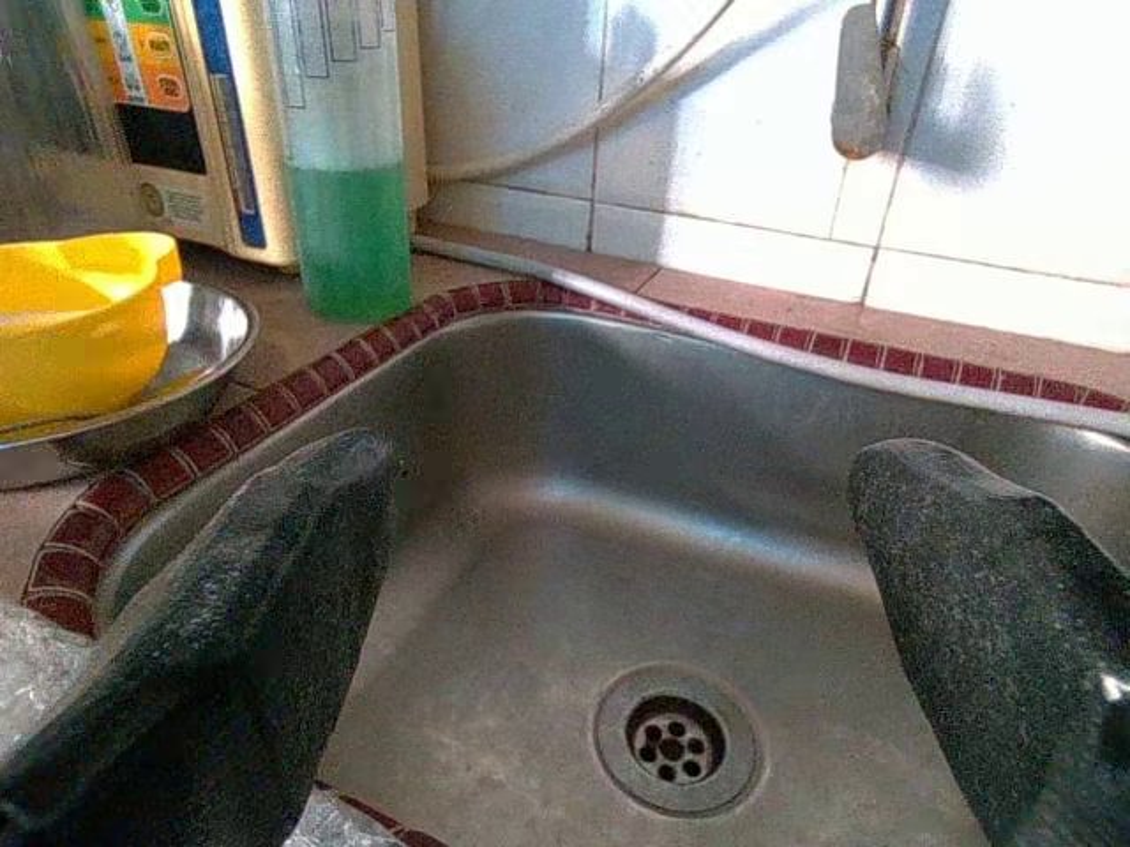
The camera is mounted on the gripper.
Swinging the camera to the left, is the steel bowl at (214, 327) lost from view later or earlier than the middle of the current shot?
Later.

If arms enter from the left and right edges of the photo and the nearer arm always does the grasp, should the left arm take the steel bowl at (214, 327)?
Yes.

